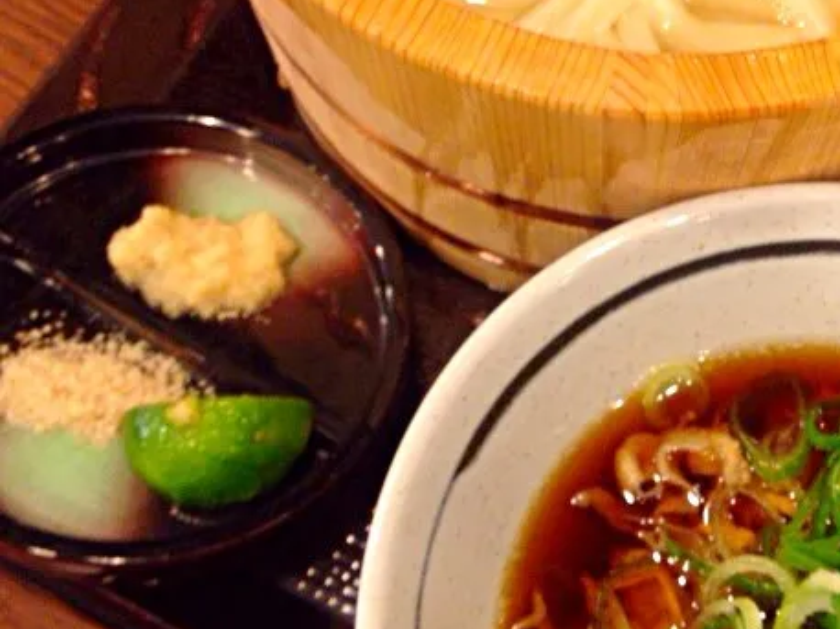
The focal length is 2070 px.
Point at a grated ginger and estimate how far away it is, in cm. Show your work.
Position in the image: (202, 261)
Opposite edges: (107, 255), (285, 266)
Span in the image = sqrt((285 - 107)**2 + (266 - 255)**2) = 178 px
True span ~ 3.3 cm
Distance from the camera = focal length * true span / span in the image = 2070 * 3.3 / 178 = 38.4 cm
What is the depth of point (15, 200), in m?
0.390
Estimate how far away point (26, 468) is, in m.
0.365
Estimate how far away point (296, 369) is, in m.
0.379
